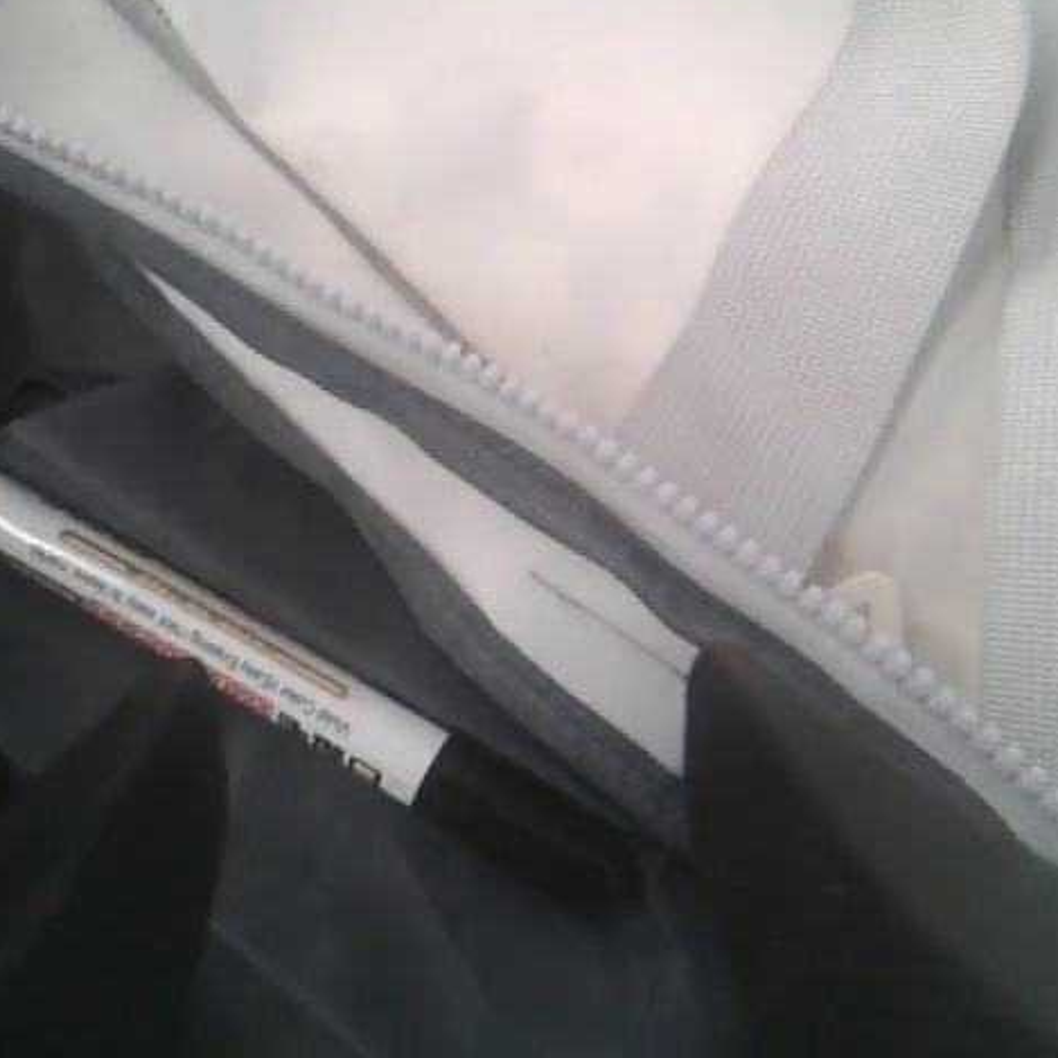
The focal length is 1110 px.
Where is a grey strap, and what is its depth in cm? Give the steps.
Position in the image: (768, 404)
Opposite edges: (753, 190), (944, 293)
Apparent span = √((944 − 753)² + (293 − 190)²) = 217 px
Real span ≈ 4.0 cm
Depth = focal length × real span ÷ apparent span = 1110 × 4.0 ÷ 217 = 20.5 cm
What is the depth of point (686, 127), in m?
0.220
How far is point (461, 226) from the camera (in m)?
0.221
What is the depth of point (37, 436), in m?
0.192
